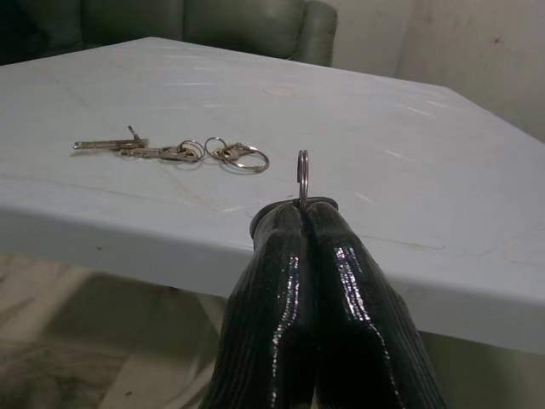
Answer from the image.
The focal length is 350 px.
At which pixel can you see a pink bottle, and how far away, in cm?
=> not in view
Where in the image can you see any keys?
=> (x=170, y=152)
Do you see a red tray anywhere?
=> no
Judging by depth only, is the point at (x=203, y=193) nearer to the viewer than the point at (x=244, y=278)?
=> no
